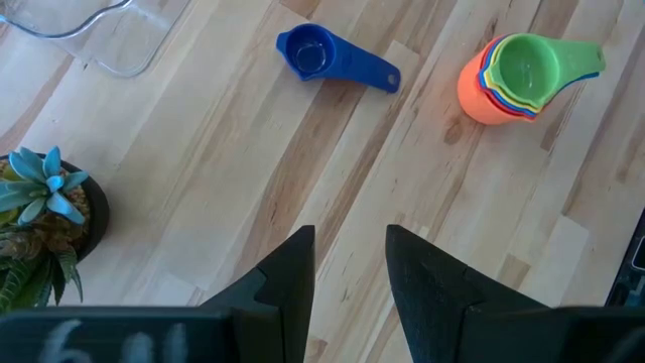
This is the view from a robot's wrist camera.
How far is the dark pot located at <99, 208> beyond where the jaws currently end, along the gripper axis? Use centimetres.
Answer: 15.3
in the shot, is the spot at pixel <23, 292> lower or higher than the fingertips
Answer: lower
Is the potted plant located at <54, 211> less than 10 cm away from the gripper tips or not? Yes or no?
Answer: no
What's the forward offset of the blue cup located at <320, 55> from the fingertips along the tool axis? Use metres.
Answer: 0.270
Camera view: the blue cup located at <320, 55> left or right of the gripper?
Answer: left
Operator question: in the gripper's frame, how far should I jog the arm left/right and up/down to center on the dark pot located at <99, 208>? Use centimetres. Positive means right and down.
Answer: (-20.1, 5.7)
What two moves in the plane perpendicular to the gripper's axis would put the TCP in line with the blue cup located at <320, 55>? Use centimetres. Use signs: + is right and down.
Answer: (-1.5, -6.6)
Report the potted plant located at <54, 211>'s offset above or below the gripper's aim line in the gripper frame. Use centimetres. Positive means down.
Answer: 3.7
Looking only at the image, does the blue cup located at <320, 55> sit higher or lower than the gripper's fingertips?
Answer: higher
